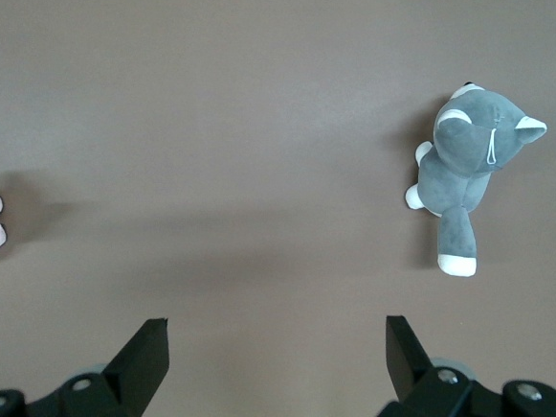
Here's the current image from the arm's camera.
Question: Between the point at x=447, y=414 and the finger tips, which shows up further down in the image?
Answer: the point at x=447, y=414

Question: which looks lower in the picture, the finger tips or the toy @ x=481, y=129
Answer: the finger tips

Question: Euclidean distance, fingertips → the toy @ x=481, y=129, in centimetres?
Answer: roughly 40.9 cm

